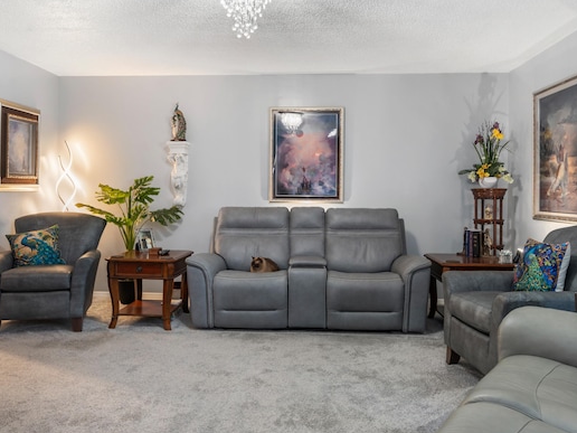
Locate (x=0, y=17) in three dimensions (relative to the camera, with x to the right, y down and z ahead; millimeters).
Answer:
(-2045, -1414, 3469)

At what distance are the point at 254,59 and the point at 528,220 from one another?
2.87 metres

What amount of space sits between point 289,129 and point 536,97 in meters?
2.24

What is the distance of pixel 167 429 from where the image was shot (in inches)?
89.4

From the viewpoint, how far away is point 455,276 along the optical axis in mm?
3319

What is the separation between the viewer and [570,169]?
3753 millimetres

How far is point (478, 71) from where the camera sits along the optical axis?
491 centimetres

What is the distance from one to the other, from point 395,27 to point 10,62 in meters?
3.35

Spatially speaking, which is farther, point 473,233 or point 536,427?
point 473,233

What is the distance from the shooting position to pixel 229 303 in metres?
4.02

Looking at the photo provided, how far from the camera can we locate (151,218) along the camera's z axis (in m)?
4.97

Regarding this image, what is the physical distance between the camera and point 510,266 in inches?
157

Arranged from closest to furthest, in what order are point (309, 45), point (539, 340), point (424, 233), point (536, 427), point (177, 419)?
point (536, 427) < point (539, 340) < point (177, 419) < point (309, 45) < point (424, 233)

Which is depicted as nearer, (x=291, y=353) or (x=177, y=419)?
(x=177, y=419)

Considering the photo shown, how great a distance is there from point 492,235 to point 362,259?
1.39 m

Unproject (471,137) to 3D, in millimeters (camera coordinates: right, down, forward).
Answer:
(1812, -789, 4969)

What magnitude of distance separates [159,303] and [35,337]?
1.07 m

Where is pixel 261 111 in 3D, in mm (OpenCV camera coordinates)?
(-281, -1077, 5077)

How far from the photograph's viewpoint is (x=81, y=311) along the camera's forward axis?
12.8ft

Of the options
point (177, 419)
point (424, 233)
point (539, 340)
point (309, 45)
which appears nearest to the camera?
point (539, 340)

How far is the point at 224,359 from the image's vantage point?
331cm

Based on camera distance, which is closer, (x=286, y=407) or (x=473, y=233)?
(x=286, y=407)

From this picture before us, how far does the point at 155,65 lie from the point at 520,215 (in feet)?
12.2
